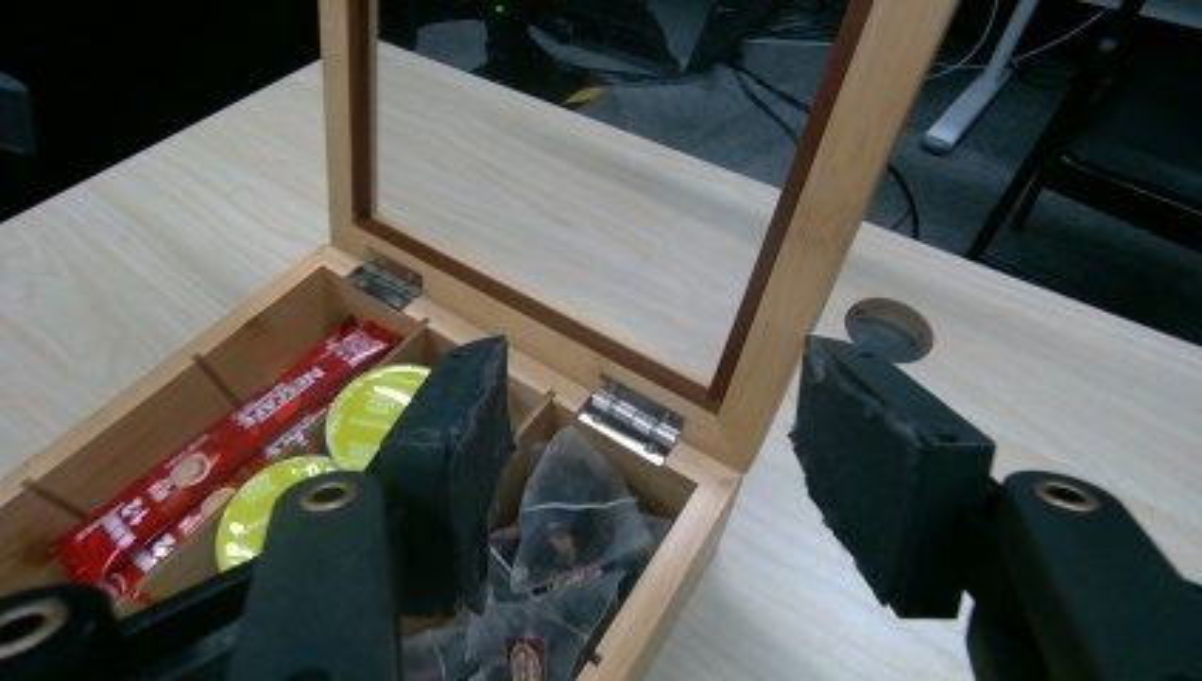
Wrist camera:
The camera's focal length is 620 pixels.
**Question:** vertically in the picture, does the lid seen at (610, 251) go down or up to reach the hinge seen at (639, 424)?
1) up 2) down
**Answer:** 2

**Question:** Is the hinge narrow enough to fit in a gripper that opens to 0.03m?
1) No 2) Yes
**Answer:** 2

